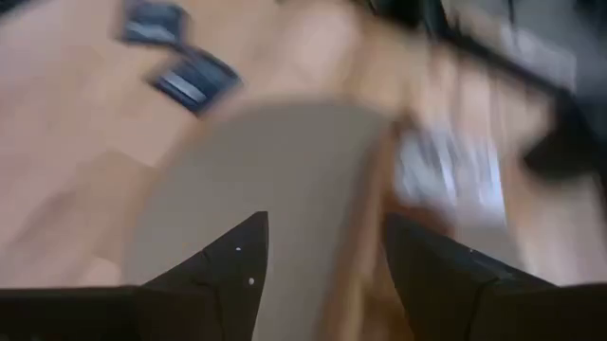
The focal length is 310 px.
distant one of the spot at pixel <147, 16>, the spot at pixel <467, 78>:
spot at pixel <467, 78>
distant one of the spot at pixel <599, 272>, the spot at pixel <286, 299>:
spot at pixel <599, 272>
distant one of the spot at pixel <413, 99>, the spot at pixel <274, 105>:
spot at pixel <413, 99>
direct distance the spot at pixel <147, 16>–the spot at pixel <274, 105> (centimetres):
17.3
